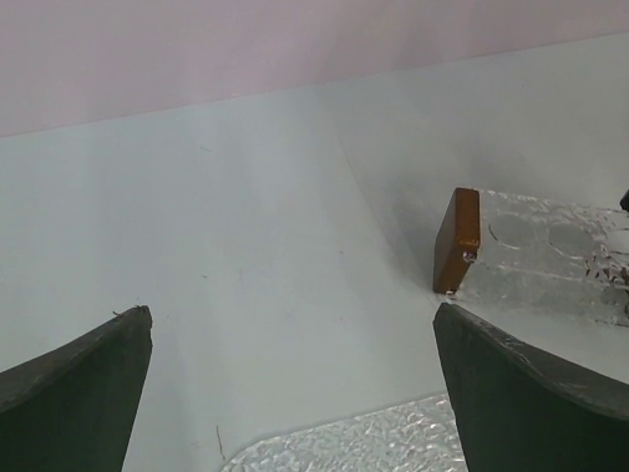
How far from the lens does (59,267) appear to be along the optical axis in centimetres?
43.1

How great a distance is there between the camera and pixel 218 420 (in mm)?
352

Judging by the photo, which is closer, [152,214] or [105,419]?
[105,419]

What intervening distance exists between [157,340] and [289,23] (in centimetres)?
35.4

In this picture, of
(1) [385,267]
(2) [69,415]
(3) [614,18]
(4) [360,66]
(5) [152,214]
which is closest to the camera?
(2) [69,415]

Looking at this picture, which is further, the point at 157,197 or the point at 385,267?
the point at 157,197

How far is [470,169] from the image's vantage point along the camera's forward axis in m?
0.519

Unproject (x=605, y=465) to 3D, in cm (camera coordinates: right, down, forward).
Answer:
(4.3, 3.4, 7.1)

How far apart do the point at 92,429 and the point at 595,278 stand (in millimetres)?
398

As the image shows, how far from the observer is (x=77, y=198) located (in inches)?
18.87

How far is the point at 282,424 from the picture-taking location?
1.156 ft

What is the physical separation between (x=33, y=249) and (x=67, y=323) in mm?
93

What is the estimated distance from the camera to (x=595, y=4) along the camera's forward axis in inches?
24.53

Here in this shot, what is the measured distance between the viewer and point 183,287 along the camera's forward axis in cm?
42.1

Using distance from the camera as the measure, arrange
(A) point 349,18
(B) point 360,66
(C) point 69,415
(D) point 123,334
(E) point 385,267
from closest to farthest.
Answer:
(C) point 69,415 → (D) point 123,334 → (E) point 385,267 → (A) point 349,18 → (B) point 360,66

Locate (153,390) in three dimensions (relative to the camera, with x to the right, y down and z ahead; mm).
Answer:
(-124, 119, 365)

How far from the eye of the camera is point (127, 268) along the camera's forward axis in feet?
1.416

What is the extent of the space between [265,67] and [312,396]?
1.214 ft

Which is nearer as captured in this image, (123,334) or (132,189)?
(123,334)

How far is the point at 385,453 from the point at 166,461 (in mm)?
156

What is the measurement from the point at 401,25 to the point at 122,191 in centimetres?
36.0

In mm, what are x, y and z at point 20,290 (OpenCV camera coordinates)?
(-258, 48, 414)

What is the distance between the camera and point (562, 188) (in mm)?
506
